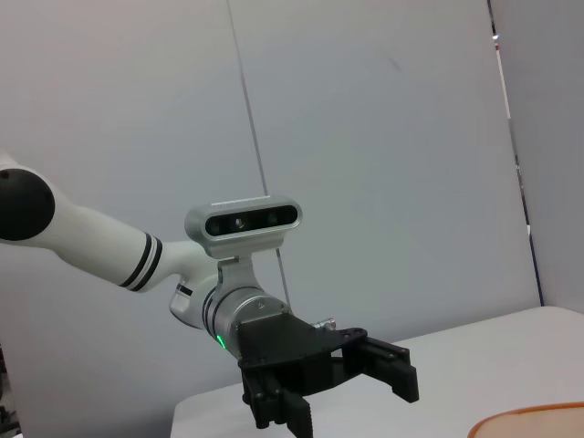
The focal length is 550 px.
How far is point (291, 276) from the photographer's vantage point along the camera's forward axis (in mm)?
876

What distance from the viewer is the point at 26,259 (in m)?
0.809

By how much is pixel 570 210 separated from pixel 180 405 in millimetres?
646

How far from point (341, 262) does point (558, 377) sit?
0.347 metres

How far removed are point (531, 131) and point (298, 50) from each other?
379mm

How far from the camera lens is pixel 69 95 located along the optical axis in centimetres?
81.2

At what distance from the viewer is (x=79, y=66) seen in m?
0.811

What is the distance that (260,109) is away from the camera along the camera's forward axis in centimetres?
84.9

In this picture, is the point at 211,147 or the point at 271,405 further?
the point at 211,147

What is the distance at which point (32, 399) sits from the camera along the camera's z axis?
825 mm

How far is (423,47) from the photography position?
0.873m

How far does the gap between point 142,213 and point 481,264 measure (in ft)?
1.795

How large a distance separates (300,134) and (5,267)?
0.476 m

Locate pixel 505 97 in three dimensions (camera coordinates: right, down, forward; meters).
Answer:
(0.333, -0.197, 0.892)

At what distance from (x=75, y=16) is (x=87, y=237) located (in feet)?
1.513

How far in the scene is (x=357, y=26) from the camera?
0.857m

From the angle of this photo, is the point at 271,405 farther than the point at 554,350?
No

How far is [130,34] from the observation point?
0.816 metres

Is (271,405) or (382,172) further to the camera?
(382,172)

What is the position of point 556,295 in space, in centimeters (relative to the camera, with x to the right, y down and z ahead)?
(41.4, 12.0, 89.6)

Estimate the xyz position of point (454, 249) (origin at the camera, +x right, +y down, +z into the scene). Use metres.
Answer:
(0.256, 0.048, 0.906)
